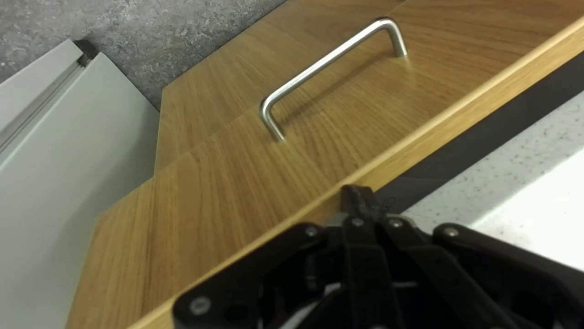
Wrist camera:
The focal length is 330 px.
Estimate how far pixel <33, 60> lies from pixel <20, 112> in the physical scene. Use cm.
around 53.1 centimeters
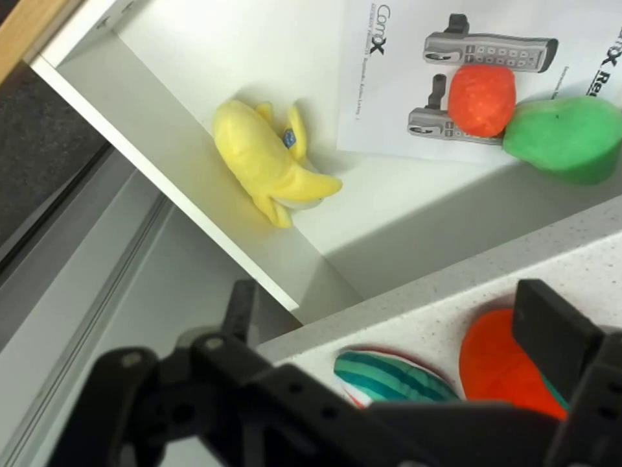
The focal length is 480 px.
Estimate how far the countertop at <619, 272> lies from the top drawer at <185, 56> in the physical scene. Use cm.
around 37.1 centimeters
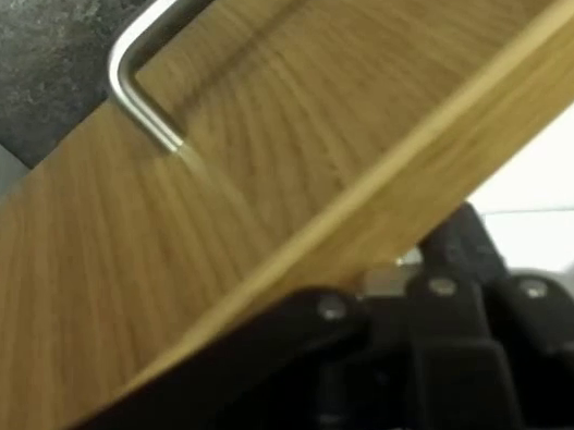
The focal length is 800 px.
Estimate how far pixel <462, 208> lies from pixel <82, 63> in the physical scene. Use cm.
around 86.8 centimeters
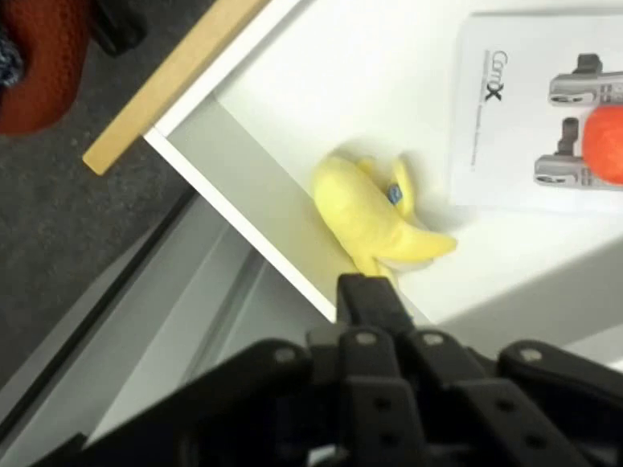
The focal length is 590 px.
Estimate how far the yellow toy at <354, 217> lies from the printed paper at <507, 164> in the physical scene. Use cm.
around 12.6 centimeters
